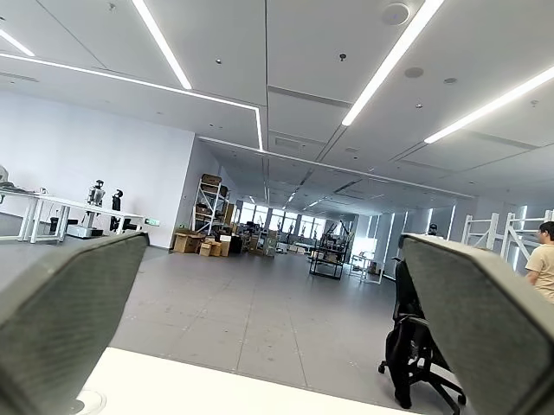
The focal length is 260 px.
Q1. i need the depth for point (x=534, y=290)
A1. Approx. 51 millimetres.

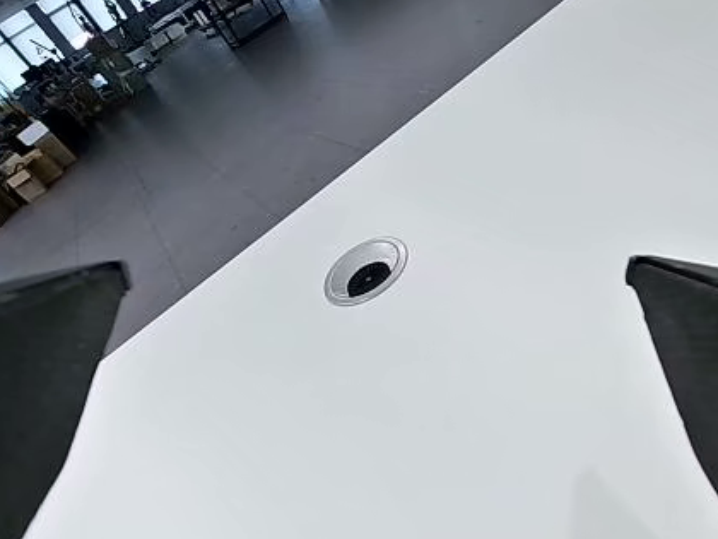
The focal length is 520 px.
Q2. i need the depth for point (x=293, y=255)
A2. Approx. 412 millimetres.

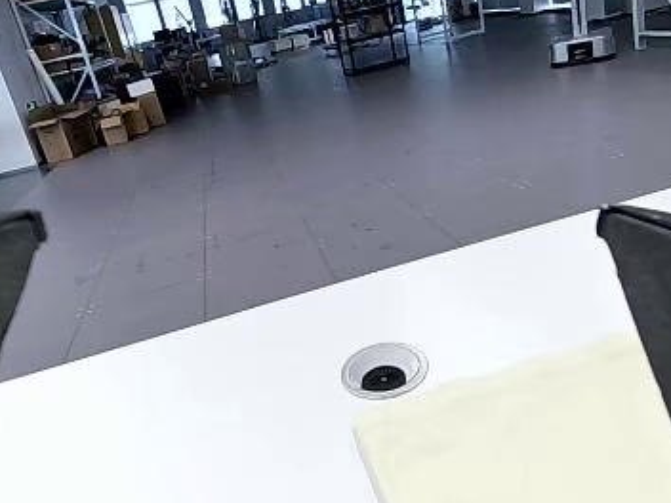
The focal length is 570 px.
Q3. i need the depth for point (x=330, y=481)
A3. Approx. 343 millimetres.

